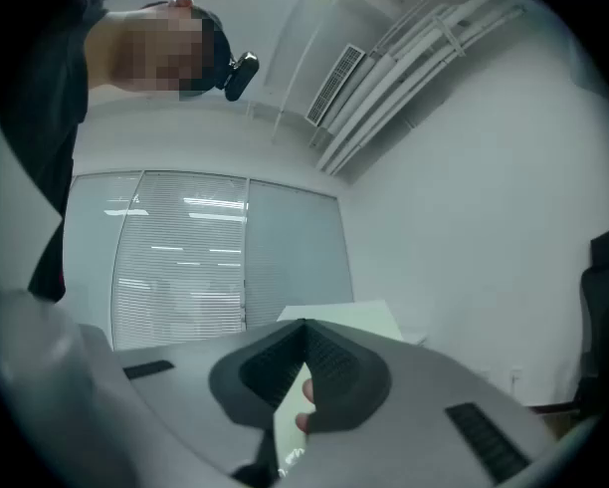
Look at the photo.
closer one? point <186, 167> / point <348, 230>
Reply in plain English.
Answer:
Looking at point <186, 167> and point <348, 230>, the camera sits closer to point <186, 167>.
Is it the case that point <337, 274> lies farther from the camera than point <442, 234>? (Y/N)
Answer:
Y
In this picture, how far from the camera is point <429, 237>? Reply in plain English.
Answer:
The camera sees point <429, 237> at a depth of 1031 mm.
